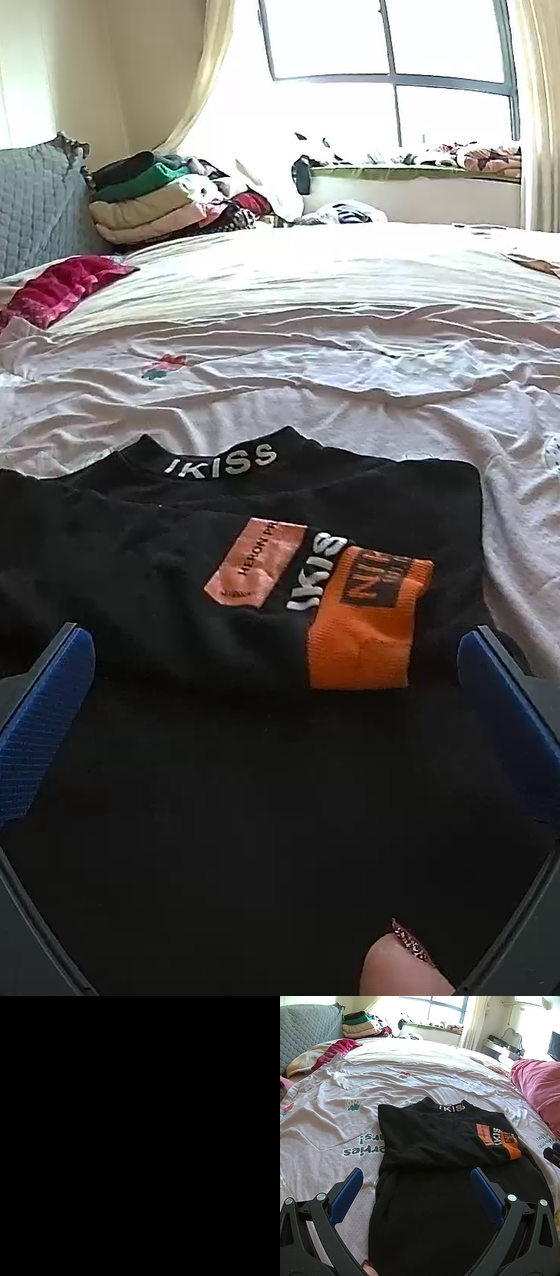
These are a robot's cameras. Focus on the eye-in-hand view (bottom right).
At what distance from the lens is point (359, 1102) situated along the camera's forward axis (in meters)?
0.339

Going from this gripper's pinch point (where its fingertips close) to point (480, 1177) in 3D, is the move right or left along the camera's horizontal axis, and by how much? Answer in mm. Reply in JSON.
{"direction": "right", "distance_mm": 52}

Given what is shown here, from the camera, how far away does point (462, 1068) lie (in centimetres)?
70.5

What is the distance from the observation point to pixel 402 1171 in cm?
21.3

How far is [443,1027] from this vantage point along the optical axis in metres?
2.122

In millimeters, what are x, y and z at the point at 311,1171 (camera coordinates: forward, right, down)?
(185, -208, 69)

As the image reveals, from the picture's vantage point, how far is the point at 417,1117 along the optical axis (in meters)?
0.296

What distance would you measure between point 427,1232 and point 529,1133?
0.474 metres

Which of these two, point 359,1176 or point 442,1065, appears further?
point 442,1065

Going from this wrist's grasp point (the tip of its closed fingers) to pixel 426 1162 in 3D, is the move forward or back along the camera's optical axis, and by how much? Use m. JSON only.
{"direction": "forward", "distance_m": 0.092}

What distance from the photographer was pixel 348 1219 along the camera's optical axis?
14.7 cm

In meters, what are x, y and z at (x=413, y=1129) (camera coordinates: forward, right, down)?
(0.270, -0.013, -0.012)

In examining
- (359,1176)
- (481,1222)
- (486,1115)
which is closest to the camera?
(359,1176)

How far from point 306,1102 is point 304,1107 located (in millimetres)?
29

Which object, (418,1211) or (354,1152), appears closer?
(418,1211)

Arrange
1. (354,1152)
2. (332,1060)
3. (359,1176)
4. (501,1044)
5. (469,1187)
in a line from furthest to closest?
(501,1044), (332,1060), (354,1152), (469,1187), (359,1176)

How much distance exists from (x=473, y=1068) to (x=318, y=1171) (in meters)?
0.985

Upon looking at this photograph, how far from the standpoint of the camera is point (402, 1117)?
28.5 centimetres

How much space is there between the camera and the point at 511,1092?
2.051ft

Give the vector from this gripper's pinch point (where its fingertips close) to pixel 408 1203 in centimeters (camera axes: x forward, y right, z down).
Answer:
(4.5, -1.2, 6.8)

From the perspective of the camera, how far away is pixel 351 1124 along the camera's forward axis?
29.2 centimetres

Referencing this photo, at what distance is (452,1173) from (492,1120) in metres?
0.236

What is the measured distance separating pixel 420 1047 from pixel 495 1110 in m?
0.954

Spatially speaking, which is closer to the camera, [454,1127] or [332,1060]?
[454,1127]

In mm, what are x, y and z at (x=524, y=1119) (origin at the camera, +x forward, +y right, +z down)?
(429, 439, -68)

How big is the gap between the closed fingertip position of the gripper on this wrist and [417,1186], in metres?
0.086

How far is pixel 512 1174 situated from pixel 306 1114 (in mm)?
543
